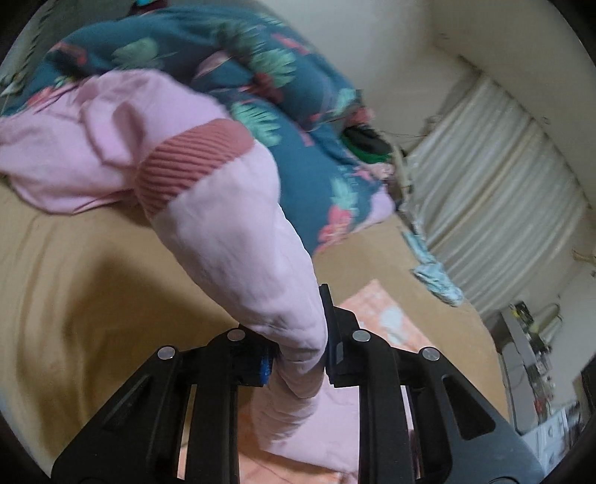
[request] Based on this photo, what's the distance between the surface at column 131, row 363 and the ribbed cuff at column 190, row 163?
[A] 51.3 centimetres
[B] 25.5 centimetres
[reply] [B] 25.5 centimetres
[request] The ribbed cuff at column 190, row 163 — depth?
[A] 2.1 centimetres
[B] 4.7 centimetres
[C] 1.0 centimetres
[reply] [B] 4.7 centimetres
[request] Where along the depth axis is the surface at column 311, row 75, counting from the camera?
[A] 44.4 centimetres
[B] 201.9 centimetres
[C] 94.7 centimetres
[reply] [A] 44.4 centimetres
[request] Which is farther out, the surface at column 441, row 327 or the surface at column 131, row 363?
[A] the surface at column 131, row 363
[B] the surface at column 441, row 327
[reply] [B] the surface at column 441, row 327
